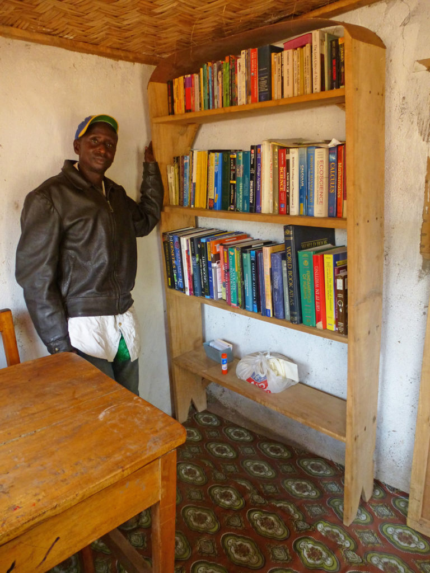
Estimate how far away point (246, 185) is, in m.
1.947
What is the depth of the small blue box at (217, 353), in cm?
250.4
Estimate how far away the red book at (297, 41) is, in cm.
166.6
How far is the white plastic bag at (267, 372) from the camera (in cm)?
223.2
